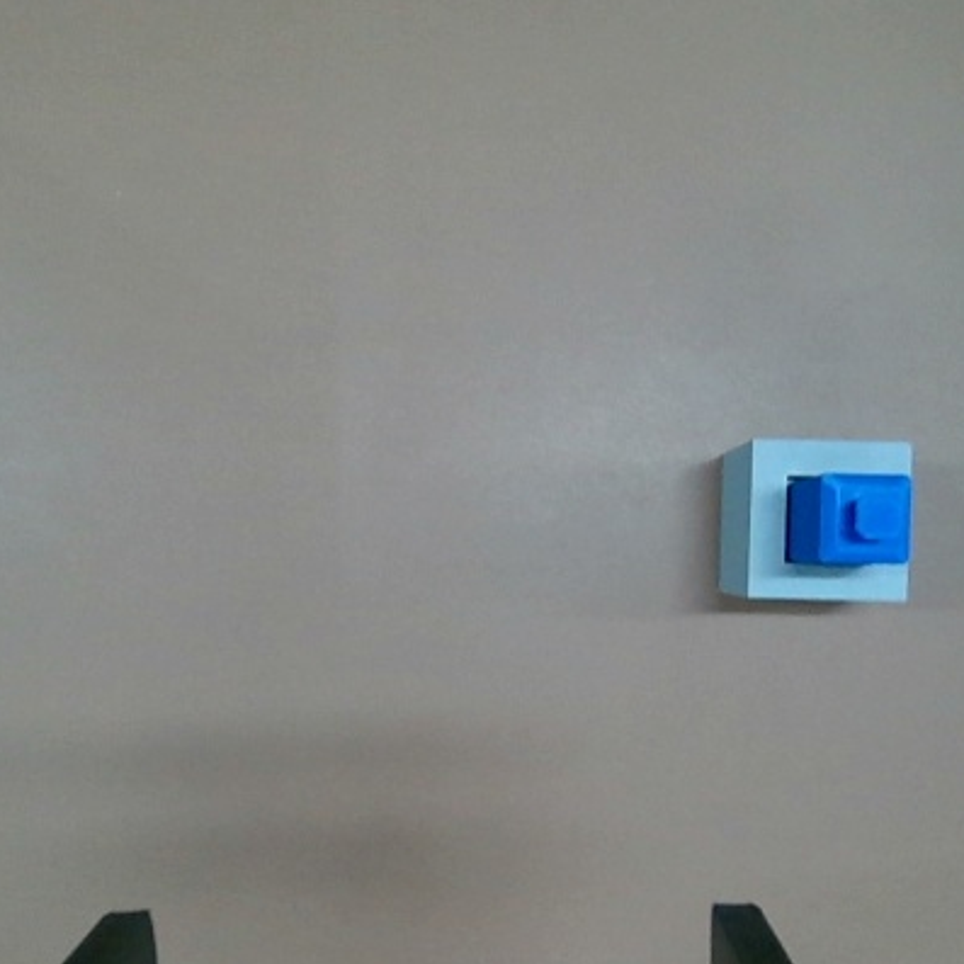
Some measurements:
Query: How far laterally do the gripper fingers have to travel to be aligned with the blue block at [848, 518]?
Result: right: 18.2 centimetres
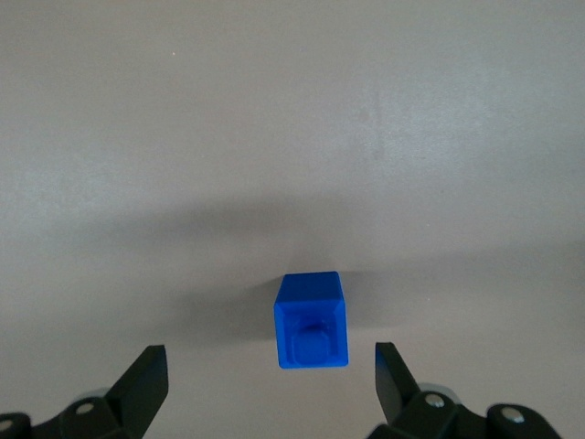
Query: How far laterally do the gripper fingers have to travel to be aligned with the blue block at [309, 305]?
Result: right: 1.8 centimetres
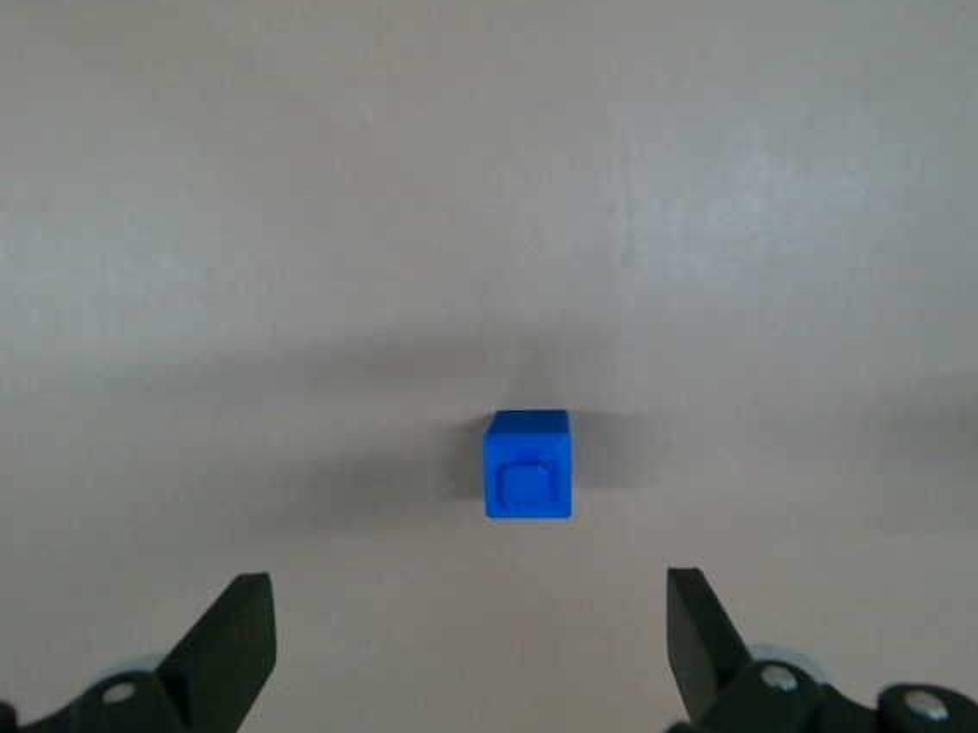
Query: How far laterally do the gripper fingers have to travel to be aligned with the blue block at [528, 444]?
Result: right: 1.4 centimetres
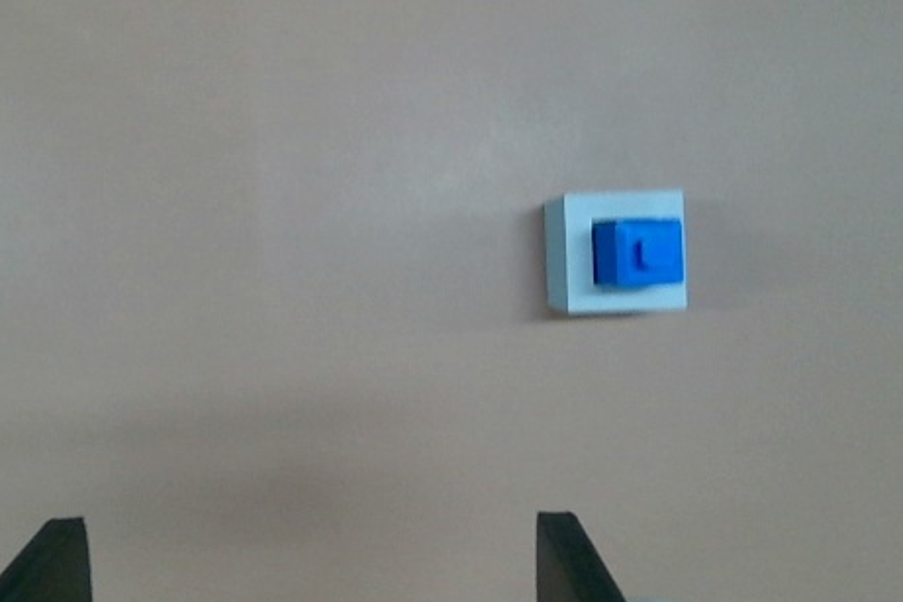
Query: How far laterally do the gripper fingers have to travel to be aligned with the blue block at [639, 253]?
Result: right: 19.4 centimetres
